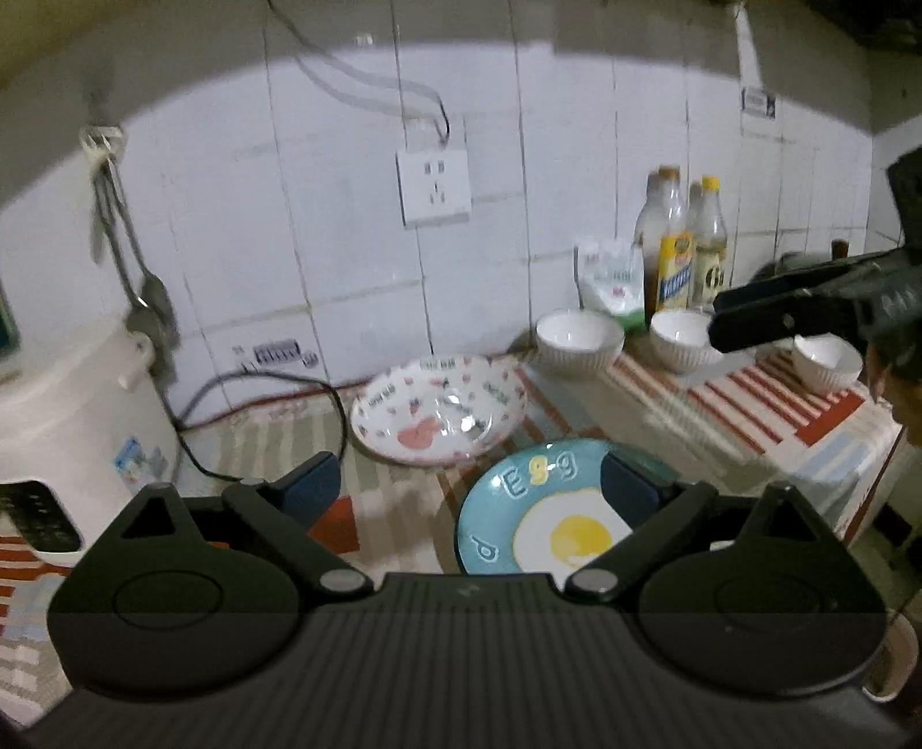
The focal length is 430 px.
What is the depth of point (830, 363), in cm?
46.3
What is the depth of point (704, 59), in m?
0.50
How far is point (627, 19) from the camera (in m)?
0.45
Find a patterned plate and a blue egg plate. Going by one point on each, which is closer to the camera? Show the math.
Patterned plate: at (438, 417), depth ≈ 49.2 cm
Blue egg plate: at (518, 513), depth ≈ 35.2 cm
Comparison: 35.2 < 49.2
Closer to the camera: blue egg plate
